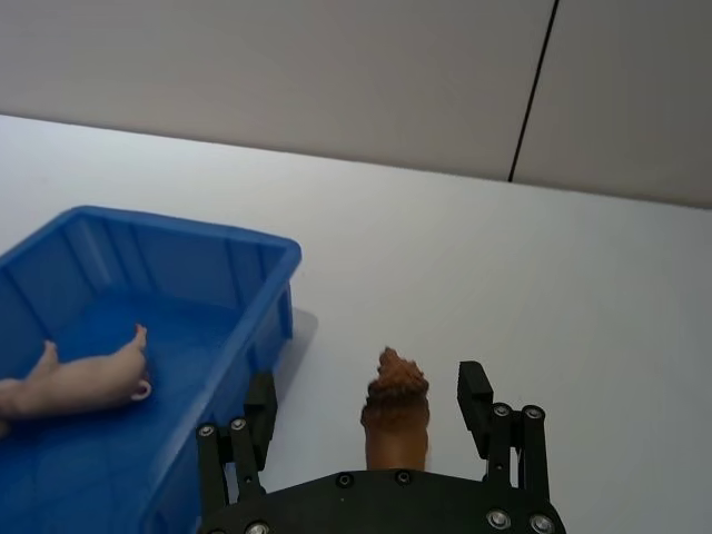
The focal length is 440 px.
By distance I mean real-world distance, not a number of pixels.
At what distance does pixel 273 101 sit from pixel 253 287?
0.948ft

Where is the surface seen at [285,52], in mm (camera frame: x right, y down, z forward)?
(-74, -230, 467)

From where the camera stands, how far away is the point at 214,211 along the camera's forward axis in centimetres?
43.9

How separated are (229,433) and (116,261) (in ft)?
0.778

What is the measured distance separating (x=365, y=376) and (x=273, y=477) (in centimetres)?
8.6

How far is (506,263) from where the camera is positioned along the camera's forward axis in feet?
1.251

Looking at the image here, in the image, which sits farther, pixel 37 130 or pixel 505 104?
pixel 37 130

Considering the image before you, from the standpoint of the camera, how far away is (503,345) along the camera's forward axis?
1.029 ft

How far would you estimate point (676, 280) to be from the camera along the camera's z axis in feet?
1.191

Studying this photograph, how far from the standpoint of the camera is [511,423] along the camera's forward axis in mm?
147

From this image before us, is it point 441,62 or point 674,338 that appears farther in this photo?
point 441,62

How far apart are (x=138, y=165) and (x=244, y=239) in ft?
0.986

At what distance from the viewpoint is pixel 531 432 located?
143 mm

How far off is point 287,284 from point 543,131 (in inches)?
13.27

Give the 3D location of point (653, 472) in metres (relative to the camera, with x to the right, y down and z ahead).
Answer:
(0.169, 0.115, 0.245)

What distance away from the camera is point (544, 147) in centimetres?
46.1

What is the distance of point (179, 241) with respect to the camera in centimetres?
30.1

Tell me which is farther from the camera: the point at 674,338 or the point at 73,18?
the point at 73,18

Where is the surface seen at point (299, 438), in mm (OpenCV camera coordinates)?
(-32, 102, 259)

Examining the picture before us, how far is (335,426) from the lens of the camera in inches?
10.49

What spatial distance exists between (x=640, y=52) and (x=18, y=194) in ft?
2.052

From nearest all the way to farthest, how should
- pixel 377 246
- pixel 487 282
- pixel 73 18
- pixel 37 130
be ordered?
pixel 487 282, pixel 377 246, pixel 73 18, pixel 37 130

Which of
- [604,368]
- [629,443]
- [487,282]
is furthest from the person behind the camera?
[487,282]
